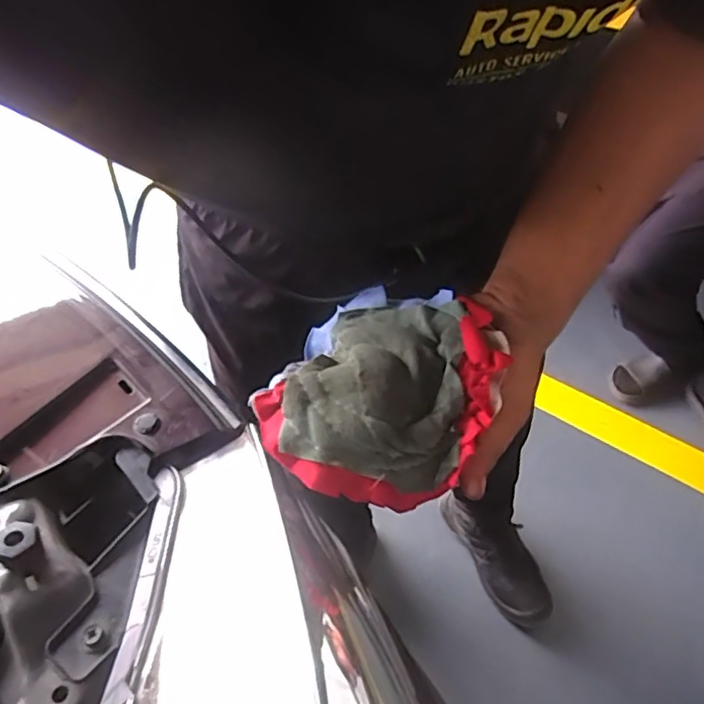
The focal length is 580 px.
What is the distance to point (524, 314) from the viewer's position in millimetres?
383

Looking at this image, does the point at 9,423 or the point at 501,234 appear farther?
the point at 501,234

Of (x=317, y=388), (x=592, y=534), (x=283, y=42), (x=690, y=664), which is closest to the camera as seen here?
(x=317, y=388)

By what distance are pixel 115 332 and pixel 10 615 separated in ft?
0.66

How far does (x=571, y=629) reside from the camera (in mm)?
1191

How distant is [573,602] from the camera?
1.22m

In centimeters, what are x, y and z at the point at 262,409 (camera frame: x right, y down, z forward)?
(-5.6, 3.6, 36.2)

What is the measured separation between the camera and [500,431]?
34.9 cm

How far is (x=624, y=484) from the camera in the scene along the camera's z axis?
131.4 cm

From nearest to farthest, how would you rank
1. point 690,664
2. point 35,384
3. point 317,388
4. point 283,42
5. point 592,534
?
point 317,388
point 35,384
point 283,42
point 690,664
point 592,534

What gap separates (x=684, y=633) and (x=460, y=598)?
1.494 feet

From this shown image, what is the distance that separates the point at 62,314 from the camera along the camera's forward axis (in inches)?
17.49

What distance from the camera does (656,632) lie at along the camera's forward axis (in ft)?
3.79

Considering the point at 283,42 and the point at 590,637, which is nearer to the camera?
the point at 283,42

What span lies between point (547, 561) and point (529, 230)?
106.7 cm

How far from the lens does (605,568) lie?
124.8cm

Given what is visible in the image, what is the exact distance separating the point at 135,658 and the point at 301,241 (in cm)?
34.3

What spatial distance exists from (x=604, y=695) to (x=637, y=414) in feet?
1.98

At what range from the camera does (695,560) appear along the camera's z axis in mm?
1210

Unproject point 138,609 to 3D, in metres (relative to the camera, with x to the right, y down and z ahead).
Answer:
(-0.112, 0.134, 0.301)

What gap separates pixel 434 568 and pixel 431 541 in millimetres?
53

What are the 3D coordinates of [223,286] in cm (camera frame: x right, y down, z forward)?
(-12.6, -6.4, 56.4)
